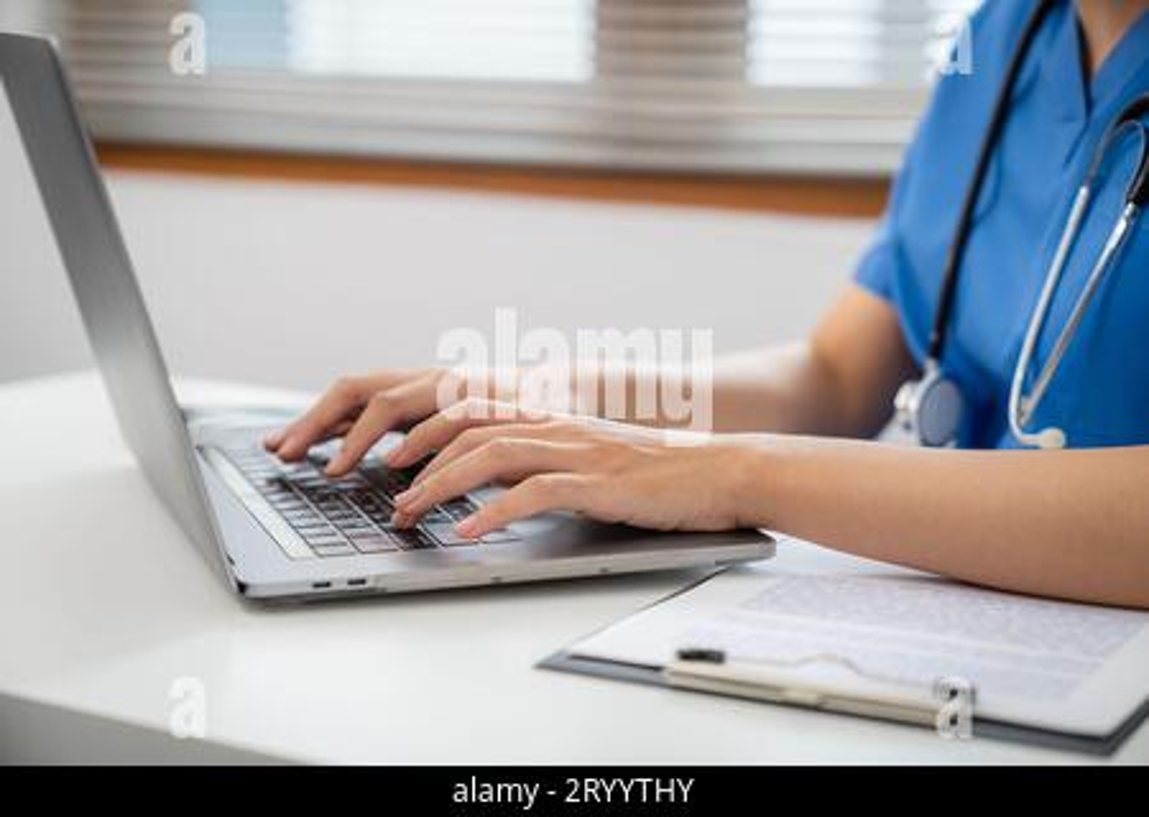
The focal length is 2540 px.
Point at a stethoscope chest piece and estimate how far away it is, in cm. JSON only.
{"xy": [930, 409], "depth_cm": 161.6}
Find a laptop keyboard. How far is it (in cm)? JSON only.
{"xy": [348, 506], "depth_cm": 138.2}
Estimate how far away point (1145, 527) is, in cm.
130.8
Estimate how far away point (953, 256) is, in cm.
166.8
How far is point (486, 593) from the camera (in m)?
1.30
